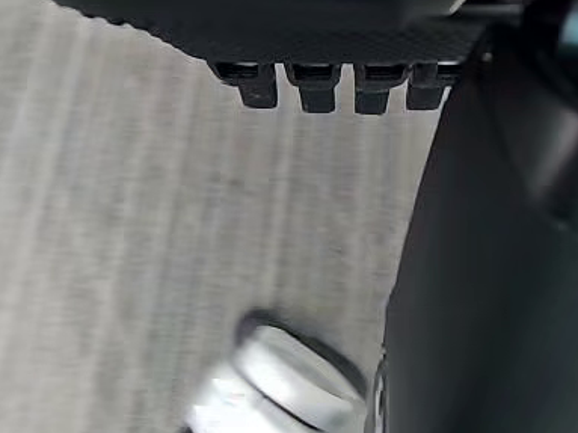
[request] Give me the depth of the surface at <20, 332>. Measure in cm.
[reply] Depth: 58.2 cm.
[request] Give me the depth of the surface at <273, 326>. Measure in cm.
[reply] Depth: 59.0 cm.
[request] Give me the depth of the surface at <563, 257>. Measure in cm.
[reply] Depth: 4.4 cm.
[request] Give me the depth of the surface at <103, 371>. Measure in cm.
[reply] Depth: 57.6 cm.
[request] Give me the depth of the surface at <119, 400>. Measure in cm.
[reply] Depth: 57.1 cm.
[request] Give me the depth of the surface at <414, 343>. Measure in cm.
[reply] Depth: 7.1 cm.
